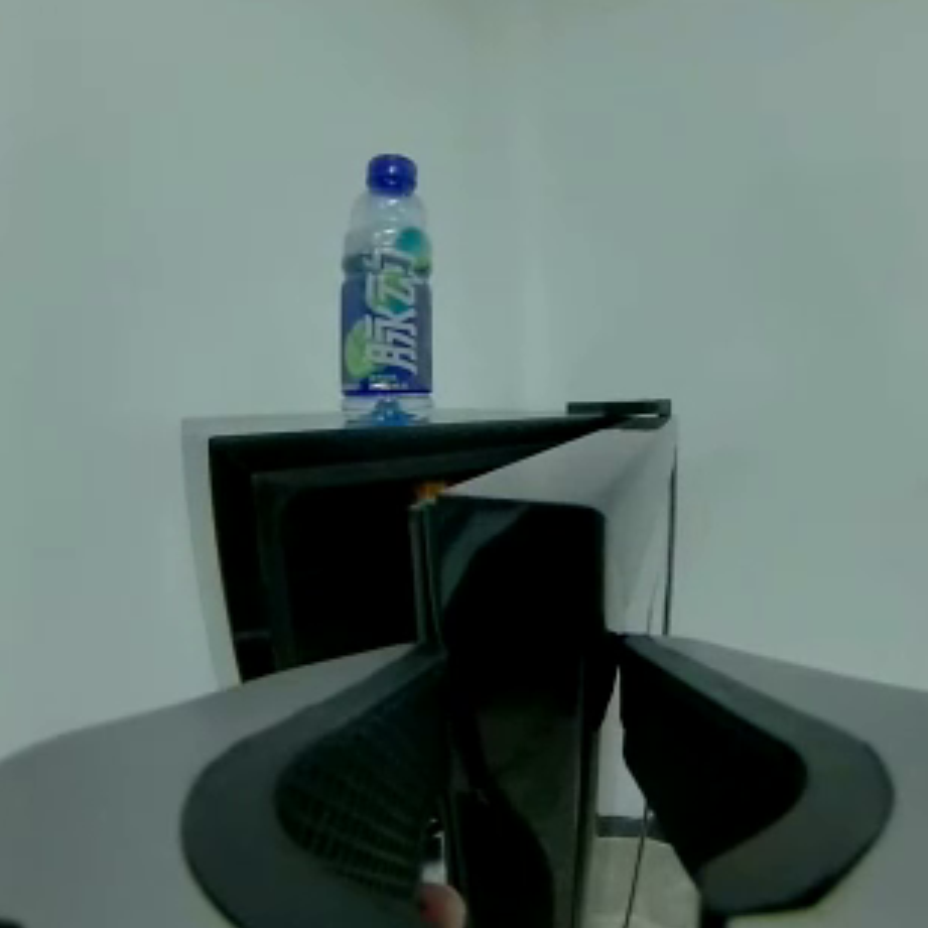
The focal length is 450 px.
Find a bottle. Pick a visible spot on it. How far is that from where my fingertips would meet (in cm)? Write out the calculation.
Where the fingertips would meet: pixel (555, 611), depth ≈ 11.0 cm
Bottle: pixel (388, 291), depth ≈ 31.8 cm
Ahead = object depth - fingertip depth = 31.8 - 11.0 = 20.8 cm
Right of the fingertips ≈ -10.6 cm
Down from the fingertips ≈ -13.4 cm
Straight-line distance = √(ahead² + right² + down²) = √(20.8² + (-10.6)² + (-13.4)²) = 26.9 cm
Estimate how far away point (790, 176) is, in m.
0.665
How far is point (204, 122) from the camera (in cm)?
46.7
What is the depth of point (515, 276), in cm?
88.4
